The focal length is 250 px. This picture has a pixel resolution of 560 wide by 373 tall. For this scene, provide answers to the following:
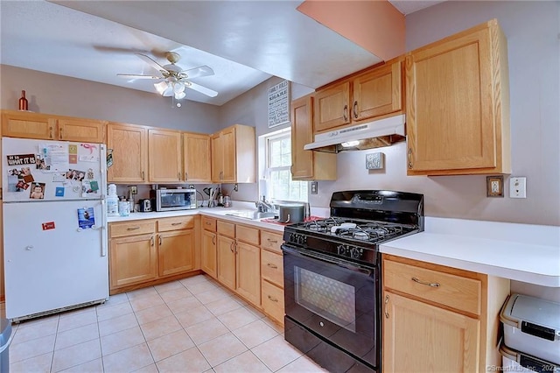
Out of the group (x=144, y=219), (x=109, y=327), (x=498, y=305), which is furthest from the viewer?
(x=144, y=219)

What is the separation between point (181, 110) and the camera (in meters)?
4.04

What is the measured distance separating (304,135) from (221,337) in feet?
6.15

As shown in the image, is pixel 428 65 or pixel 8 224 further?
pixel 8 224

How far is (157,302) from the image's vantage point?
8.89 ft

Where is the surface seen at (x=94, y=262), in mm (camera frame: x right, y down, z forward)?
(-1916, 780, 2623)

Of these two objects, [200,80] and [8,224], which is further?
[200,80]

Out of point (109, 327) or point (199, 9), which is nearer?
point (199, 9)

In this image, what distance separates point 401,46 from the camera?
76.1 inches

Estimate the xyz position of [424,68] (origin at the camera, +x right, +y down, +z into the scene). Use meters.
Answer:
(0.89, -0.72, 1.57)

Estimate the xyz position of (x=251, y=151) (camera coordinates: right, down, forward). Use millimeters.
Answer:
(-394, -479, 3527)

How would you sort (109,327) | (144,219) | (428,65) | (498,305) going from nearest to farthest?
(498,305) < (428,65) < (109,327) < (144,219)

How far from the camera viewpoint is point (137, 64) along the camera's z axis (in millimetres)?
2863

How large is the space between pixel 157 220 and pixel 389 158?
2.71 metres

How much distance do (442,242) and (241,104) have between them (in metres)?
3.24

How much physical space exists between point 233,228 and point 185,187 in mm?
1625

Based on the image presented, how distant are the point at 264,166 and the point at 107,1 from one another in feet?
7.96

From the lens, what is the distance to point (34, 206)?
2.35 meters

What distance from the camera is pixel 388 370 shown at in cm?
142

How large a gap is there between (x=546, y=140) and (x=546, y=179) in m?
0.21

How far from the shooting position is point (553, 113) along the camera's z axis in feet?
4.43

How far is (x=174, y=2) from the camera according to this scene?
1237mm

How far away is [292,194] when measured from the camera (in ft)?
10.0
